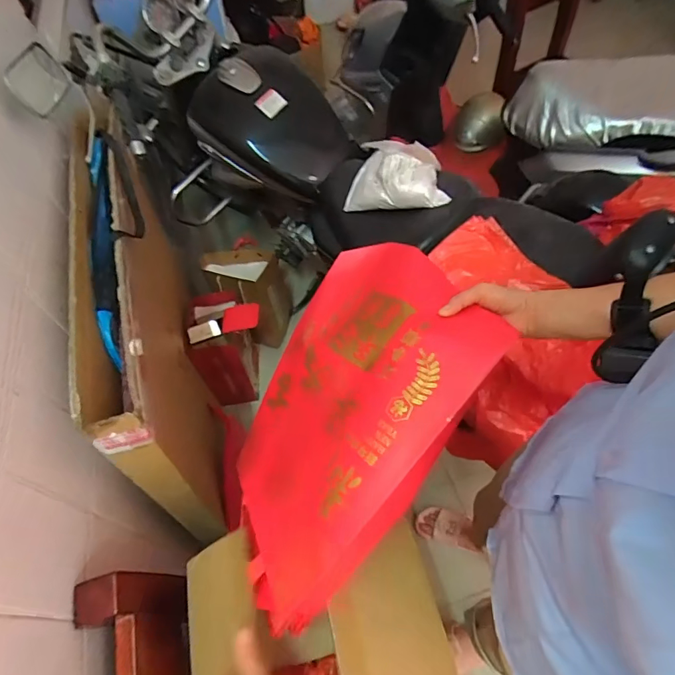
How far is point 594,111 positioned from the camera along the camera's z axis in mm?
1301

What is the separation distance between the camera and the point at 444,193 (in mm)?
1067

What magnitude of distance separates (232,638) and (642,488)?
1.705 ft

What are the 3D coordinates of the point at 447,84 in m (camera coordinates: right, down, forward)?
(0.441, -1.017, 1.785)

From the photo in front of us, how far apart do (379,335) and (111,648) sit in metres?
0.55

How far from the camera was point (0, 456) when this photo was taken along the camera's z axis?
1.719ft

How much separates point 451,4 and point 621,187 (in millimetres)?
812

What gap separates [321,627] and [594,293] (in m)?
0.56

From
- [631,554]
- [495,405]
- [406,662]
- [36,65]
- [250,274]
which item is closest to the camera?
[631,554]

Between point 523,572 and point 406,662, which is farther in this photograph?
point 406,662

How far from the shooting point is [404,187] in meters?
1.08

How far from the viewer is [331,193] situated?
1.32 metres

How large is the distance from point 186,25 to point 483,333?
123.6 centimetres

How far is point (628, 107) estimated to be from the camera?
4.257 ft

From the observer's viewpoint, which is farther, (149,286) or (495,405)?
(149,286)

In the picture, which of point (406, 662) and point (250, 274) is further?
point (250, 274)

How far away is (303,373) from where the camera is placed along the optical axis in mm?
671

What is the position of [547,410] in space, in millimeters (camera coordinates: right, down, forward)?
(398, 139, 844)

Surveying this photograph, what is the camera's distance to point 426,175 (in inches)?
42.40

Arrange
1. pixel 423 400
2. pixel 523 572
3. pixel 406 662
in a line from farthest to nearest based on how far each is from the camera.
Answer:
1. pixel 406 662
2. pixel 423 400
3. pixel 523 572

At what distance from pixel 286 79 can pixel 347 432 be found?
3.458ft

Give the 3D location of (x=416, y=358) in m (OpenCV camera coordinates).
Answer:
(0.095, 0.025, 0.536)

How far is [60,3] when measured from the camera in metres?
1.62
